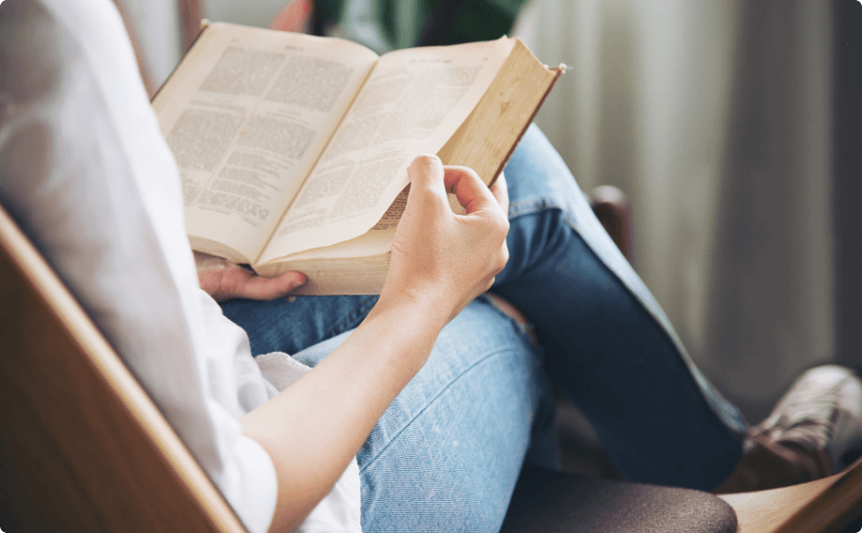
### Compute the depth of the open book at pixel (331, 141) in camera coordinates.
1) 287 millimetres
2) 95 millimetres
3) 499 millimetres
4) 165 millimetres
3) 499 millimetres

